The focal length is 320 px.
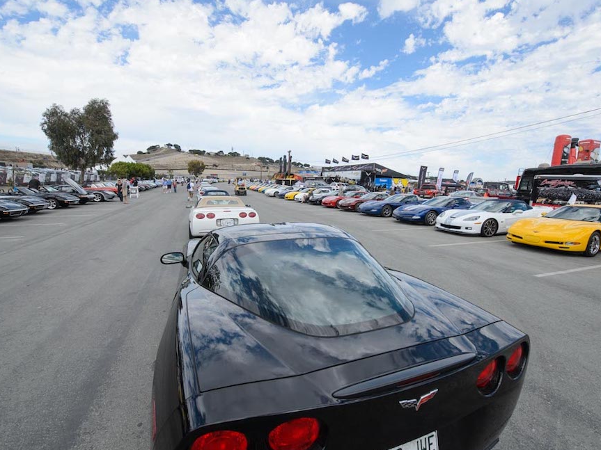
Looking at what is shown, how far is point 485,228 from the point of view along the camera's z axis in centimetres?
1045

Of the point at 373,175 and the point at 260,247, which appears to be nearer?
the point at 260,247

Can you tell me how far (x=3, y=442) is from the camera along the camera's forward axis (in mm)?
2039

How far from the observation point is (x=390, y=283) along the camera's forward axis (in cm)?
227

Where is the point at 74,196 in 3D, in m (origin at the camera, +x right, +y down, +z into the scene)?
(-13.42, -1.69, 19.52)

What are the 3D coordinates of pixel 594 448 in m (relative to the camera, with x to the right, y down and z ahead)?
(1.81, 1.38, 1.94)

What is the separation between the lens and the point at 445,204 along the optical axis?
560 inches

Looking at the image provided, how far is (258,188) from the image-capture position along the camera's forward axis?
51477 mm

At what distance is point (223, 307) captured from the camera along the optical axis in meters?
1.95

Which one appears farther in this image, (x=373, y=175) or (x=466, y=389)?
(x=373, y=175)

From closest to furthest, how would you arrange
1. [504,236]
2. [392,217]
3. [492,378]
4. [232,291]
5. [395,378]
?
[395,378], [492,378], [232,291], [504,236], [392,217]

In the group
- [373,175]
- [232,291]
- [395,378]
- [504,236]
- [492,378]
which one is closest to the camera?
[395,378]

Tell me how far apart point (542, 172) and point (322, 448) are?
2114cm

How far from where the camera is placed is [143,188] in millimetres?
43023

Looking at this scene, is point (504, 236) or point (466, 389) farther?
point (504, 236)

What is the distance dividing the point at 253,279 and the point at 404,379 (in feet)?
3.60

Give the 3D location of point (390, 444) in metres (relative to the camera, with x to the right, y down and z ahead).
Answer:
(0.37, 0.90, 1.30)

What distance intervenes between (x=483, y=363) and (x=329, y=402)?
0.85 m

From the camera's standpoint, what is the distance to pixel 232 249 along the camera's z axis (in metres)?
2.40

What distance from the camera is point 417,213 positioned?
531 inches

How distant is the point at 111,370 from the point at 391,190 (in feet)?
145

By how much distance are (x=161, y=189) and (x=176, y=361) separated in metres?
51.0

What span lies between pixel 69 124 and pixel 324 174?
45584mm
